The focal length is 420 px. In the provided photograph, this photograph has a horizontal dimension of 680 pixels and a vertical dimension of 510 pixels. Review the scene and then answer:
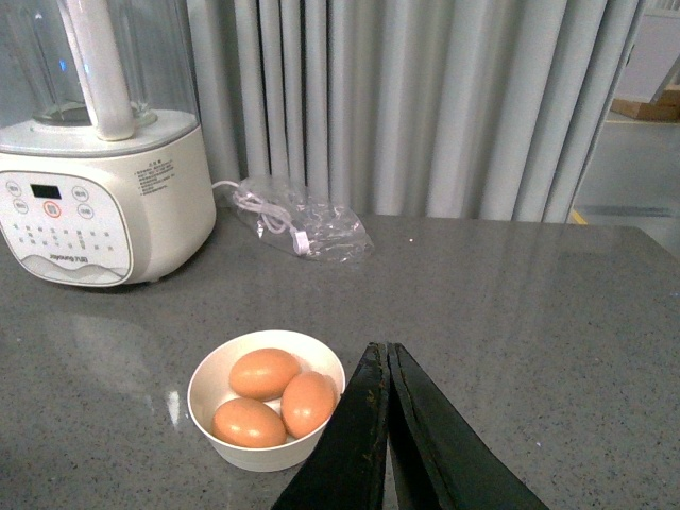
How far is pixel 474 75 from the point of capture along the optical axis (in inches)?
23.07

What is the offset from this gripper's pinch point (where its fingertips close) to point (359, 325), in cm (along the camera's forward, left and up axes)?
(35.9, -1.3, -4.9)

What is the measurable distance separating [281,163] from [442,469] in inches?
26.06

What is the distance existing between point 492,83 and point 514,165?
0.422 feet

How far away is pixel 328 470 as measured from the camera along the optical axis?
0.06 m

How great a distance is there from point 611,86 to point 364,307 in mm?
465

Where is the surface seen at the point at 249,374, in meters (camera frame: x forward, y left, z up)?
(0.347, 0.075, -0.094)

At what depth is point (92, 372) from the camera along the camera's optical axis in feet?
1.29

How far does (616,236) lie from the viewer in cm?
65.3

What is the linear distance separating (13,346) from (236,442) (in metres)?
0.29

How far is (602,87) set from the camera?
57.8 centimetres

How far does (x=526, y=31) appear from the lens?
1.840 feet

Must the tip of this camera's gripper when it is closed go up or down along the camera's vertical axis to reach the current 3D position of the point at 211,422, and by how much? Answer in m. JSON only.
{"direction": "down", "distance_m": 0.100}

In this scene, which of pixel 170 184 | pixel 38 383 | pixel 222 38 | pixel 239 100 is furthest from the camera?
pixel 239 100

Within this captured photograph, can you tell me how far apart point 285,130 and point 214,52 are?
0.476 ft

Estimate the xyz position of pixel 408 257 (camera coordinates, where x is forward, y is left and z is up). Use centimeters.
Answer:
(59.2, -9.5, 0.3)

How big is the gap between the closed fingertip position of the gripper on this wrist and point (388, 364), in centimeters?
1.2

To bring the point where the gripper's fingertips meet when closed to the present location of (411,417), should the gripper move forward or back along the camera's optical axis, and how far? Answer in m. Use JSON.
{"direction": "back", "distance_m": 0.027}

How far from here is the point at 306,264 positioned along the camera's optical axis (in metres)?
0.57

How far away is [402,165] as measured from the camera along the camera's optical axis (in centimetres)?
68.5

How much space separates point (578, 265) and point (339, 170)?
1.241ft

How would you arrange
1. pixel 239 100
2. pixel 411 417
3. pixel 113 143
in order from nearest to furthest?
1. pixel 411 417
2. pixel 113 143
3. pixel 239 100

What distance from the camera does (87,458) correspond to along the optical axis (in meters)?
0.32

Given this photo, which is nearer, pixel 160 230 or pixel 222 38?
pixel 160 230

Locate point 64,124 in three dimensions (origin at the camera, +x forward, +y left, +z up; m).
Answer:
(0.467, 0.308, 0.151)

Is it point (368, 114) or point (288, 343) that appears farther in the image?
point (368, 114)

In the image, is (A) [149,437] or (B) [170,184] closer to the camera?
(A) [149,437]
